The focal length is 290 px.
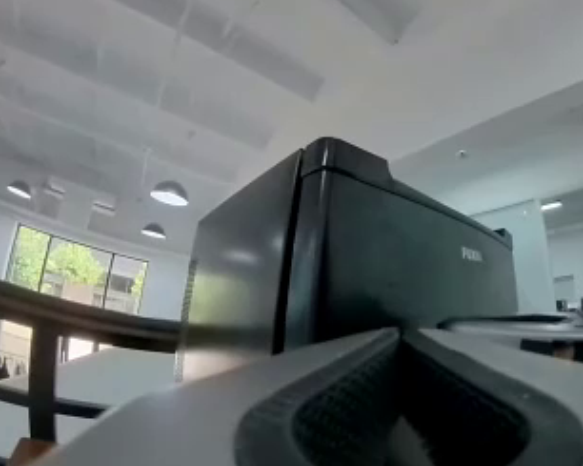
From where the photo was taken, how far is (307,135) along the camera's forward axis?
11.960 ft

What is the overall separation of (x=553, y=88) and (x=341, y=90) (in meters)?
2.51

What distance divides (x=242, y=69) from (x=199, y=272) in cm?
370.4

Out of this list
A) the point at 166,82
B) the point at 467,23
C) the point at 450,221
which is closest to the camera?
the point at 450,221

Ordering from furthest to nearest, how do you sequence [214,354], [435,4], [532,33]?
[435,4]
[532,33]
[214,354]

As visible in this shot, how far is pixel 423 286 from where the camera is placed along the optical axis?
23.6 centimetres

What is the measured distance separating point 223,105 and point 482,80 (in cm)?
375.0

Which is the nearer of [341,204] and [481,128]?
[341,204]

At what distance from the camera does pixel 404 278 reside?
0.736 feet

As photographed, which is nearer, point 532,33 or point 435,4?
point 532,33

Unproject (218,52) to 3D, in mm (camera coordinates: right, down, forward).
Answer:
(-981, -2043, 3136)

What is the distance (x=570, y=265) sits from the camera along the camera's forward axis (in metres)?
3.77

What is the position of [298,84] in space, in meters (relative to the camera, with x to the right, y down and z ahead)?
(-0.005, -1.919, 3.551)

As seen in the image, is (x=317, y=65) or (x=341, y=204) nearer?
(x=341, y=204)

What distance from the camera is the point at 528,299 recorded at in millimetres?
2484

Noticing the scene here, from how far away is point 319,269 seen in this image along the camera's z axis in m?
0.19

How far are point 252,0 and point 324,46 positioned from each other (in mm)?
932

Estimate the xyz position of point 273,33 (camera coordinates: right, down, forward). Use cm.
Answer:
(-34.4, -219.8, 289.6)

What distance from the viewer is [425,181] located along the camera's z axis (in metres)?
4.06

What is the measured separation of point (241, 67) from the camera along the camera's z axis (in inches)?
135.07

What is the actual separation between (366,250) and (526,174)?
12.262ft

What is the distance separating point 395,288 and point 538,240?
349.3cm

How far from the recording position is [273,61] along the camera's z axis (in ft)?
10.90
